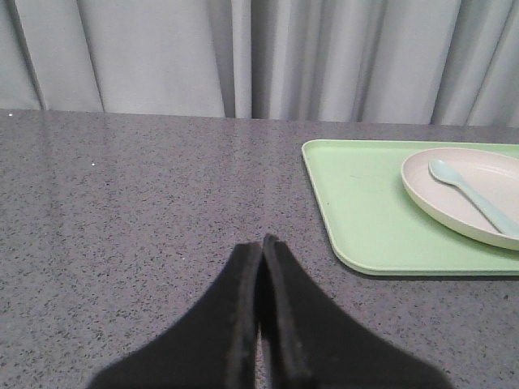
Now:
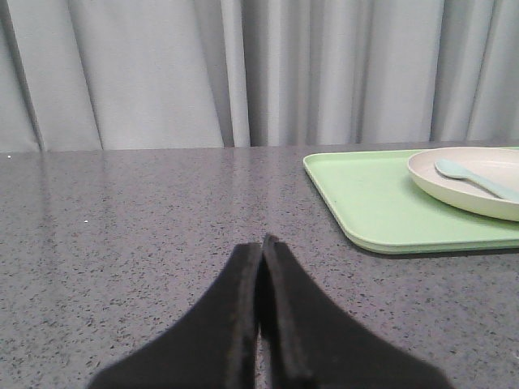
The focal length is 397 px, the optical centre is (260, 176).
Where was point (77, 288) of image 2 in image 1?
[86, 295]
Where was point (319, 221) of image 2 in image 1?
[311, 227]
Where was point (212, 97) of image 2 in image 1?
[215, 67]
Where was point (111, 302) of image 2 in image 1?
[117, 313]
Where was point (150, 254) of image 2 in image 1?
[152, 258]
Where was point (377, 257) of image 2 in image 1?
[359, 276]
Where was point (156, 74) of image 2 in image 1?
[159, 40]
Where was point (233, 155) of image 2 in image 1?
[234, 129]
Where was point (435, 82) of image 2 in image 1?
[444, 65]
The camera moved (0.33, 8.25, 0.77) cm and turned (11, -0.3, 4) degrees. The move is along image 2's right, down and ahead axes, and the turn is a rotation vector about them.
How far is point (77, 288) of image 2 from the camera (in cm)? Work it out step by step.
Match in image 1: (86, 295)
Lens distortion: small
Corrected for the turn = (86, 295) rotated by (-11, 0.3, -4) degrees = (86, 397)
Disparity in y = 397 - 288 = 109 px
Pixels from centre = 397 - 176 = 221 px
Depth = (focal length * move down - pixels from centre * move ahead) / disparity = (397 * 8.25 - 221 * 0.77) / 109 = (3275.25 - 170.17) / 109 = 3105.08 / 109 = 28.5 cm
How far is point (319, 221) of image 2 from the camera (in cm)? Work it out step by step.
Match in image 1: (311, 227)
Lens distortion: small
Corrected for the turn = (311, 227) rotated by (-11, 0.3, -4) degrees = (322, 303)
Disparity in y = 303 - 221 = 82 px
Pixels from centre = 303 - 176 = 127 px
Depth = (focal length * move down - pixels from centre * move ahead) / disparity = (397 * 8.25 - 127 * 0.77) / 82 = (3275.25 - 97.79) / 82 = 3177.46 / 82 = 38.7 cm
